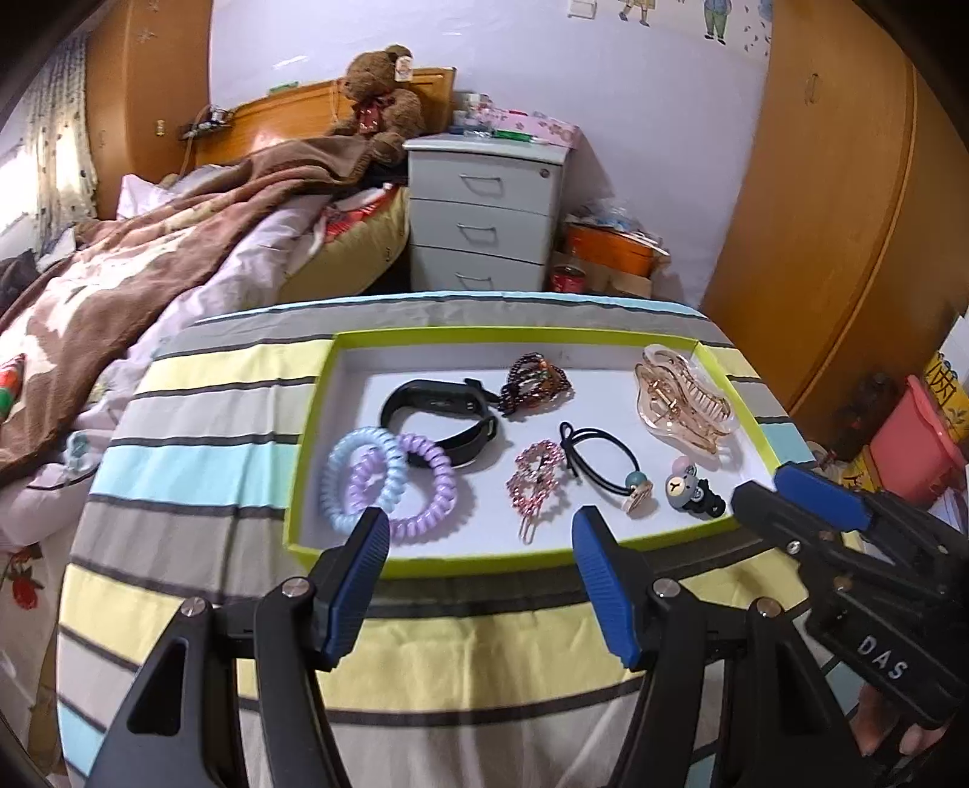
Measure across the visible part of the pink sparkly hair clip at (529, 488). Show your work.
Real size ~ 2.4 cm
Edge pixels: (508, 480), (550, 496)
Size in the image = sqrt((550 - 508)**2 + (496 - 480)**2) = 45 px
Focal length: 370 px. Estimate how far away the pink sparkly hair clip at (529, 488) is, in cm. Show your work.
Distance from the camera = focal length * real size / size in the image = 370 * 2.4 / 45 = 19.7 cm
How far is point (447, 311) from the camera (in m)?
0.31
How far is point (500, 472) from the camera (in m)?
0.20
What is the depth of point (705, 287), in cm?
119.3
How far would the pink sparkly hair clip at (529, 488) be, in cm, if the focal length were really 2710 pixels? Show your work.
Distance from the camera = focal length * real size / size in the image = 2710 * 2.4 / 45 = 144.5 cm
